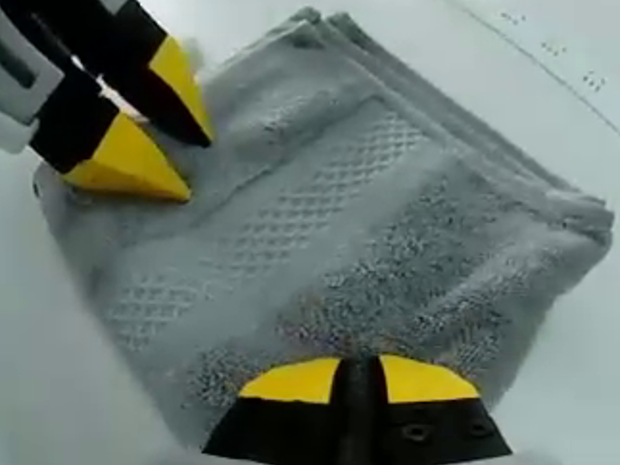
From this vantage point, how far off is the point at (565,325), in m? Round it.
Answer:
0.15 m
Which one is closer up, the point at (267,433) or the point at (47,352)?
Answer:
the point at (267,433)
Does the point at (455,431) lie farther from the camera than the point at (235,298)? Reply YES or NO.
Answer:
NO
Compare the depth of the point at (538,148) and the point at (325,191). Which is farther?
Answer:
the point at (538,148)
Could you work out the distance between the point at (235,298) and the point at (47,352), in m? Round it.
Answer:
0.09 m
